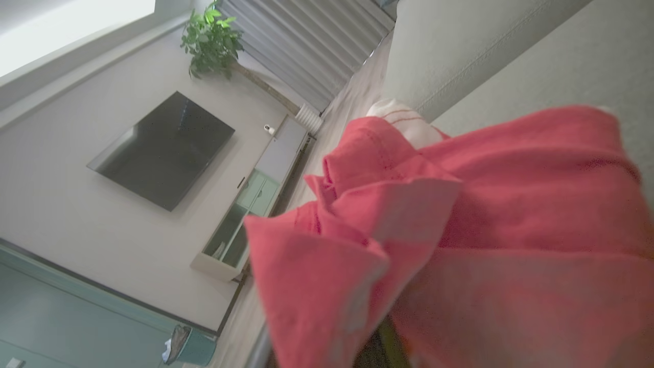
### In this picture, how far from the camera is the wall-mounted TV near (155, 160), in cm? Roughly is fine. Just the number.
226

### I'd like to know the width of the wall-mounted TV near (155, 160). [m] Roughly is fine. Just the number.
0.72

